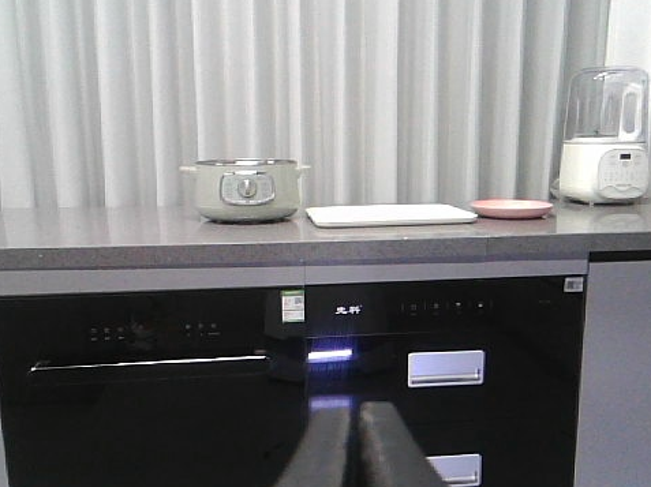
Please say which way the round pink plate at [496, 208] must be moved horizontally for it to be centred in this photo.
Left

Going by the photo, to move the white blender at [605, 158] to where the round pink plate at [496, 208] is, would you go right or left?
Left

The gripper's maximum opening is 4 in. Is the white blender at [605, 158] narrow enough to go between the fingers? Return a boolean.
False

